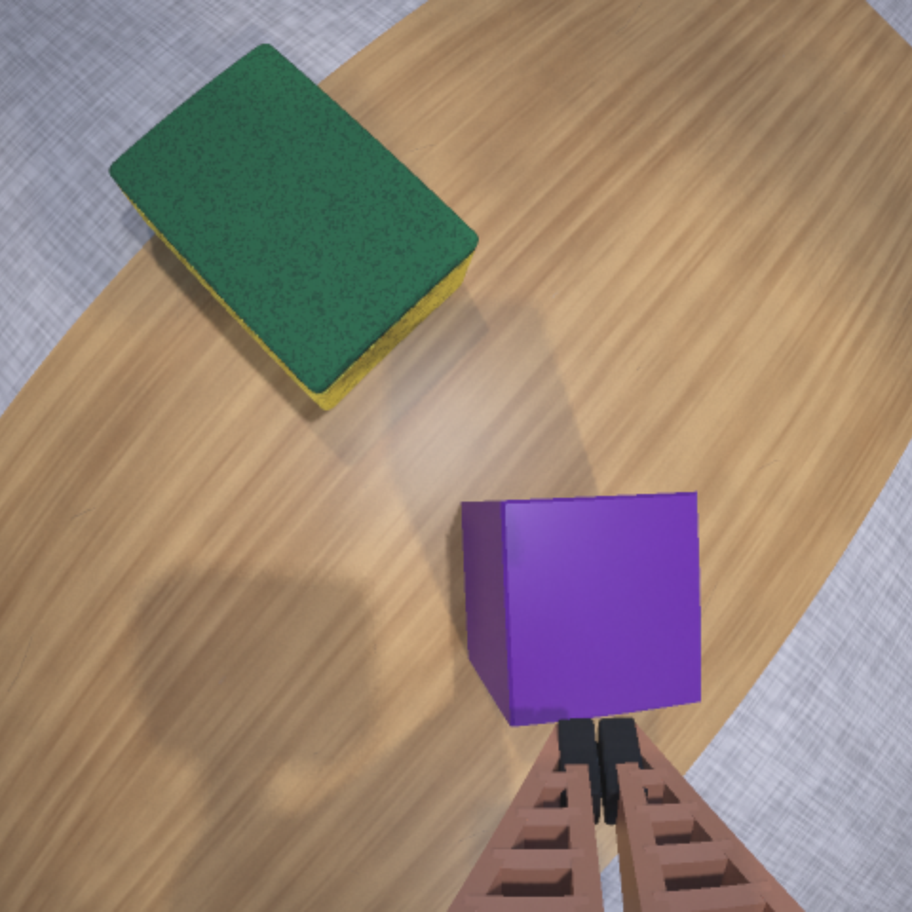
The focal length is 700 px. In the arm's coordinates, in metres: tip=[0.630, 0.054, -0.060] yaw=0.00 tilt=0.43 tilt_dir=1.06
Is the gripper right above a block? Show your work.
Block: at (584, 603)
Where the gripper would land: (546, 685)
Error right in the image ≈ 0.008 m
Error up in the image ≈ 0.018 m
Image right, in the arm's axes = (cos(yaw), sin(yaw)) = (cos(0.00), sin(0.00)) = (1.000, 0.000)
Image up, in the arm's axes = (-sin(yaw), cos(yaw)) = (0.000, 1.000)
Move = error right * image right + error up * image up = 0.008 * (1.000, 0.000) + 0.018 * (0.000, 1.000) = (0.008, 0.018) m
Goal = tip + move = (0.630, 0.054) + (0.008, 0.018) = (0.638, 0.072) m
Distance to move = sqrt(0.008^2 + 0.018^2) = 0.01970 m
Lined up (within 0.02 m)? 0.01970 < 0.02, so yes
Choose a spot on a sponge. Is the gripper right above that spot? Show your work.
Sponge: at (297, 221)
Where the gripper would land: (546, 685)
Error right in the image ≈ -0.060 m
Error up in the image ≈ 0.115 m
Image right, in the arm's axes = (cos(yaw), sin(yaw)) = (cos(0.00), sin(0.00)) = (1.000, 0.000)
Image up, in the arm's axes = (-sin(yaw), cos(yaw)) = (0.000, 1.000)
Move = error right * image right + error up * image up = -0.060 * (1.000, 0.000) + 0.115 * (0.000, 1.000) = (-0.060, 0.115) m
Goal = tip + move = (0.630, 0.054) + (-0.060, 0.115) = (0.570, 0.169) m
Distance to move = sqrt((-0.060)^2 + 0.115^2) = 0.130 m
Lined up (within 0.02 m)? 0.130 >= 0.02, so no
